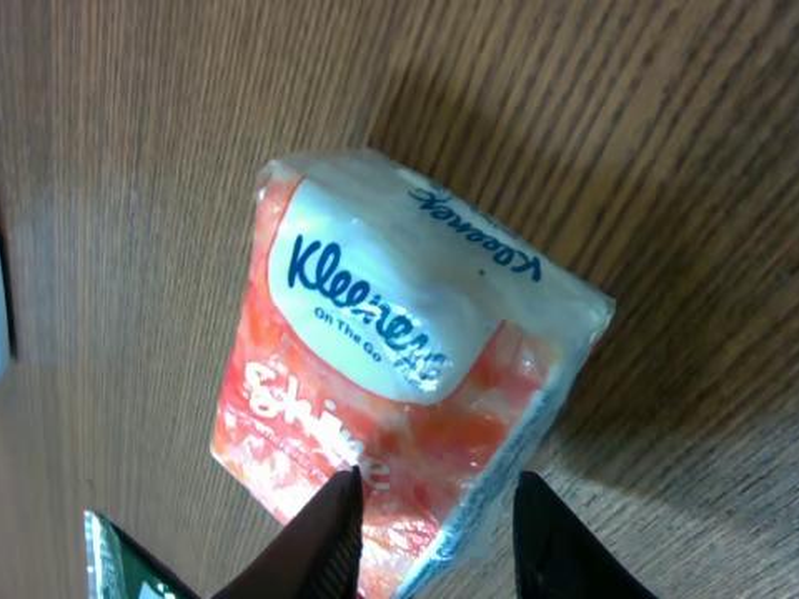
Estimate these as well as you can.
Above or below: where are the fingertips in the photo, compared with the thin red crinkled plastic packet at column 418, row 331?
below
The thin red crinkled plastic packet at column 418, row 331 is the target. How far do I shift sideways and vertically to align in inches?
left by 0.1 inches / up by 1.4 inches
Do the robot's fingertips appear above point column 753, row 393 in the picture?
no
